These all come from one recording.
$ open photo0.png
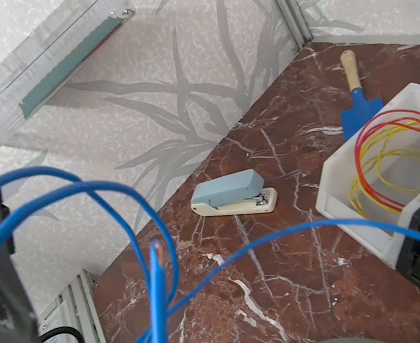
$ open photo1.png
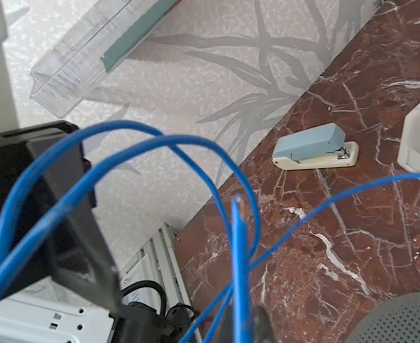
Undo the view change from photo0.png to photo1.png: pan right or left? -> right
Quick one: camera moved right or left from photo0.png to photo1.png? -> left
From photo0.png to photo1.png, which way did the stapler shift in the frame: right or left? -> right
